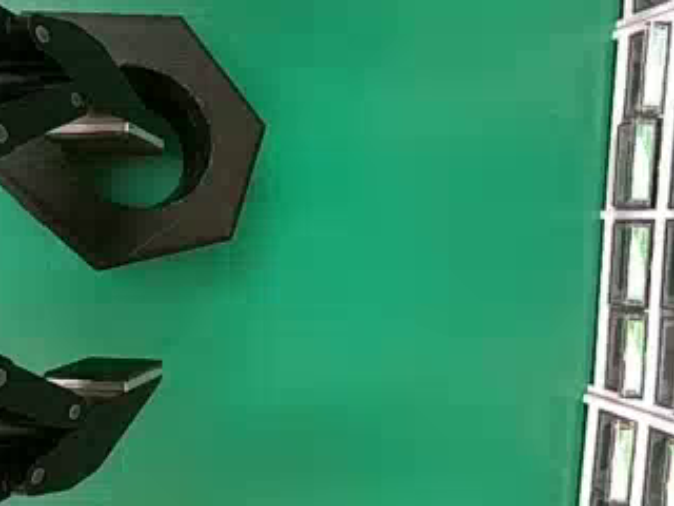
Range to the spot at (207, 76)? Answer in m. About 0.174 m.
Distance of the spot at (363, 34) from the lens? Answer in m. I'd say 0.266 m.
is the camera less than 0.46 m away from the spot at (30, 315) Yes
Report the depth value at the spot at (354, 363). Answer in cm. It's about 27.6 cm away.
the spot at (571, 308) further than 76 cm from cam No
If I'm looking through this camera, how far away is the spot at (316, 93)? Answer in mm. About 253 mm.
